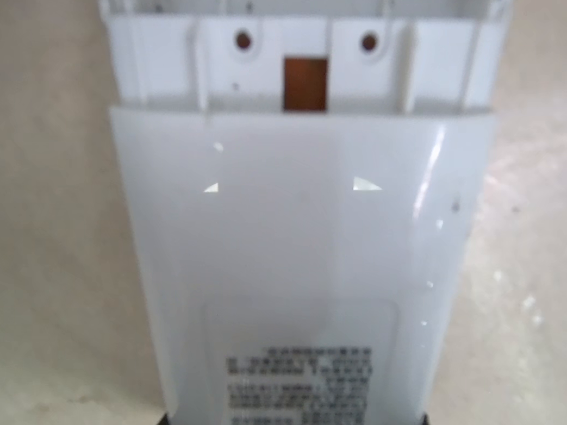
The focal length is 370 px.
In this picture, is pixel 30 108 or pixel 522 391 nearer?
pixel 30 108

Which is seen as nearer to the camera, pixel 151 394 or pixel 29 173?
pixel 29 173

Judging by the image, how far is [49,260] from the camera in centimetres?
8.1

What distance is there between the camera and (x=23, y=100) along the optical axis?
0.217 ft

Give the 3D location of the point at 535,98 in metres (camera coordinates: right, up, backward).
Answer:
(0.042, 0.018, -0.060)

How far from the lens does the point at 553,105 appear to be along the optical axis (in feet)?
0.20

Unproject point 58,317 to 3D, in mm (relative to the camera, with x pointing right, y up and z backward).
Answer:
(-55, -24, -89)

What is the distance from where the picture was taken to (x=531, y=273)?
0.245 feet

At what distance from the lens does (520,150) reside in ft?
0.21

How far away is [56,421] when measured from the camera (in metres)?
0.11

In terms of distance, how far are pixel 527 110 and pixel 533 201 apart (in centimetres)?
1.7

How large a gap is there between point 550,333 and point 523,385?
0.053ft

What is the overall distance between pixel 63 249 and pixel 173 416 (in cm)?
4.1

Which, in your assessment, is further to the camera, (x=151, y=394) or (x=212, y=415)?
(x=151, y=394)

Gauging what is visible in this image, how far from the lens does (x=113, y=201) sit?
7.4 centimetres

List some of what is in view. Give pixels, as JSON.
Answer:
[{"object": "white remote control", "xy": [297, 245]}]

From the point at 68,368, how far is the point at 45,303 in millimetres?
21

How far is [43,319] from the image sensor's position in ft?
0.29
